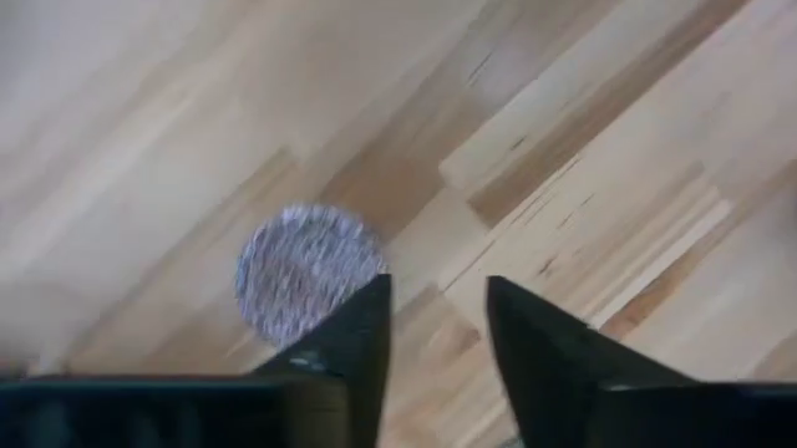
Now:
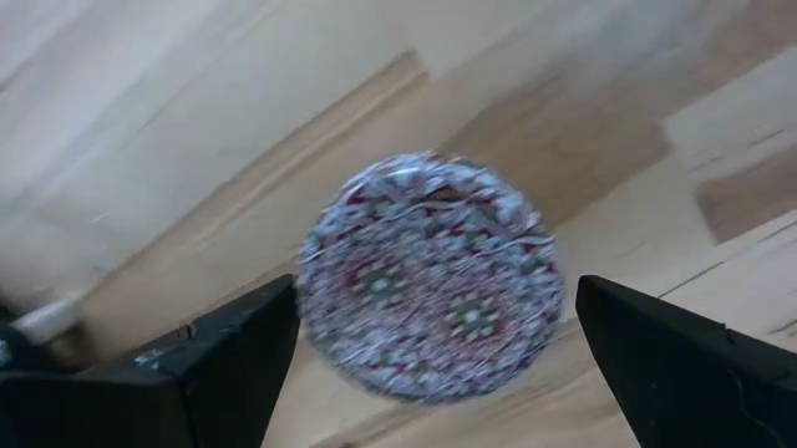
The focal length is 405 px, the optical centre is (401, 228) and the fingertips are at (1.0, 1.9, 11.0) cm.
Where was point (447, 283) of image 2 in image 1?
[320, 271]
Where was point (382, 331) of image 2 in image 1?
[290, 307]
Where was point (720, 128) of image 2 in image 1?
[473, 162]
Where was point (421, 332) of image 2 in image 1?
[312, 303]
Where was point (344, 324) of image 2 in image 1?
[267, 307]
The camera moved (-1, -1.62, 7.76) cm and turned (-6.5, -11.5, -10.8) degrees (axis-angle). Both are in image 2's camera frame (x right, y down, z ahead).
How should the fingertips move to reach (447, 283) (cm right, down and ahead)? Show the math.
Match in image 1: (320, 271)
Lens distortion: small
Without the rotation = (320, 271) rotated by (6.5, 11.5, 10.8) degrees = (400, 217)
Disparity in y = 217 − 283 = -66 px
Pixels from centre = 217 − 228 = -11 px
Depth = (focal length × move down − pixels from centre × move ahead) / disparity = (405 × (-1.62) − (-11) × 7.76) / (-66) = (-656.1 − (-85.36)) / (-66) = -570.74 / (-66) = 8.6 cm
Right of the camera = (x − centre x) × depth / focal length = (447 − 401) × 8.6 / 405 = 1.0 cm
Down from the camera = (y − centre y) × depth / focal length = (283 − 228) × 8.6 / 405 = 1.2 cm
From the fingertips = (right, down, depth) − fingertips = (1.0, 1.2, 8.6) − (1.0, 1.9, 11.0) = (0.0, -0.7, -2.4) cm
Would closing now pinch that exact spot? maybe
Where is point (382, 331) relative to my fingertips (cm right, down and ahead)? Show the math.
Match in image 1: (290, 307)
Lens distortion: small
Without the rotation = (290, 307) rotated by (6.5, 11.5, 10.8) degrees = (367, 245)
Disparity in y = 245 − 331 = -86 px
Pixels from centre = 245 − 228 = 17 px
Depth = (focal length × move down − pixels from centre × move ahead) / disparity = (405 × (-1.62) − 17 × 7.76) / (-86) = (-656.1 − 131.92) / (-86) = -788.02 / (-86) = 9.2 cm
Right of the camera = (x − centre x) × depth / focal length = (382 − 401) × 9.2 / 405 = -0.4 cm
Down from the camera = (y − centre y) × depth / focal length = (331 − 228) × 9.2 / 405 = 2.3 cm
From the fingertips = (right, down, depth) − fingertips = (-0.4, 2.3, 9.2) − (1.0, 1.9, 11.0) = (-1.4, 0.4, -1.8) cm
Would closing now pinch that exact spot? yes
